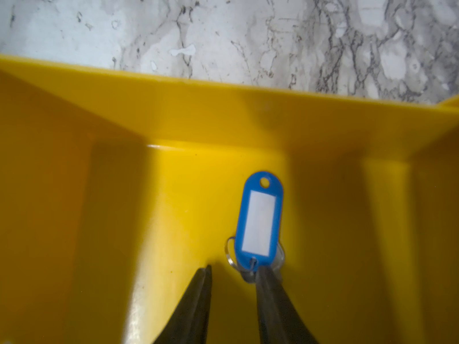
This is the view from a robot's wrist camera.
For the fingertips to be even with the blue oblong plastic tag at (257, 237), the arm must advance 14 mm.
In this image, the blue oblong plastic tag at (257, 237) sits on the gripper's right.
